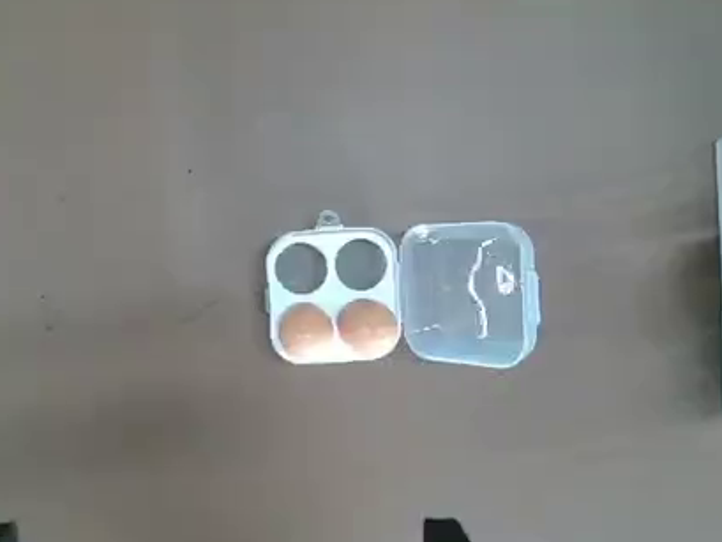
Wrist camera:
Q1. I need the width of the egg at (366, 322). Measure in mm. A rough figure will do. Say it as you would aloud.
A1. forty-seven millimetres

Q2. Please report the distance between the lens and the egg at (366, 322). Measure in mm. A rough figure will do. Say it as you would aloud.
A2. five hundred twenty-six millimetres

